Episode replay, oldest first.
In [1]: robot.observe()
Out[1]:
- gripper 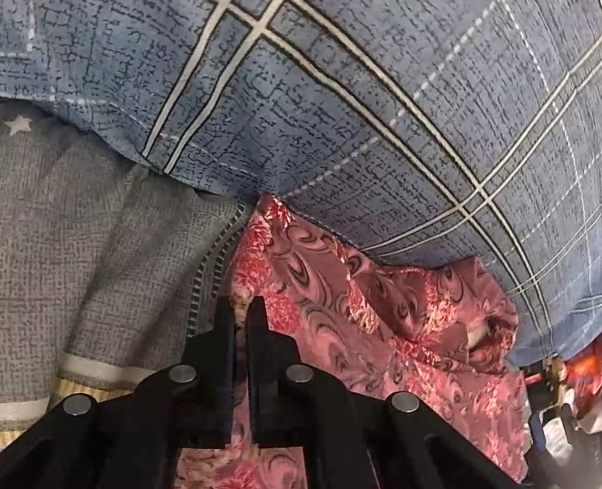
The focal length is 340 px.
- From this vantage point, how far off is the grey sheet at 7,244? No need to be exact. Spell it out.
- nine centimetres
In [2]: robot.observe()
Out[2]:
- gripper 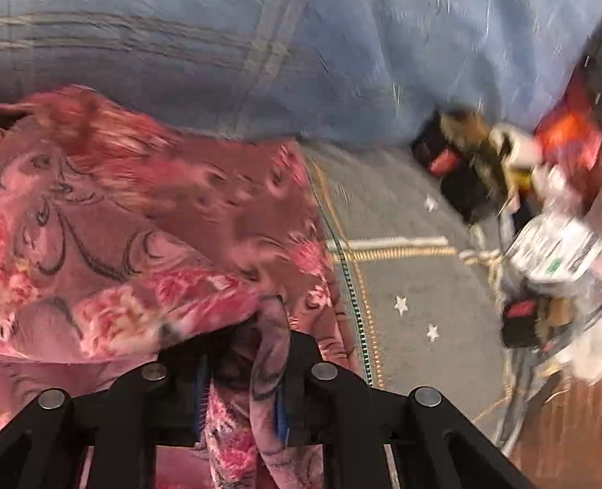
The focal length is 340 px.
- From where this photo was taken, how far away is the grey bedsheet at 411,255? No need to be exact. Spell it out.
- thirty centimetres
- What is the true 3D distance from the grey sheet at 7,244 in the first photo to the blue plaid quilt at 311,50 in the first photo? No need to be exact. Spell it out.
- thirteen centimetres
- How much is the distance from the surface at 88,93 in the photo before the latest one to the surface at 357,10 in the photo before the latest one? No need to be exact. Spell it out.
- eleven centimetres
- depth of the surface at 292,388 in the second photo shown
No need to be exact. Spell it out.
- eight centimetres
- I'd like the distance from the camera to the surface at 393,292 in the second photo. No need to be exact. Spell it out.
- twenty-seven centimetres
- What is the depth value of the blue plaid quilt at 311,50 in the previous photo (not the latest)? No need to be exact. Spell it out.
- ten centimetres
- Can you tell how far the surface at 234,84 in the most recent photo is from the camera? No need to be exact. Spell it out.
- nineteen centimetres
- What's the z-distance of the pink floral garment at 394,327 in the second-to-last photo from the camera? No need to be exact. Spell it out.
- twenty-two centimetres
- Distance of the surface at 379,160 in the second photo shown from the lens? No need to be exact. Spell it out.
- thirty-one centimetres
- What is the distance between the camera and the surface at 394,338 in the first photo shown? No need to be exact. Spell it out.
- twenty-one centimetres
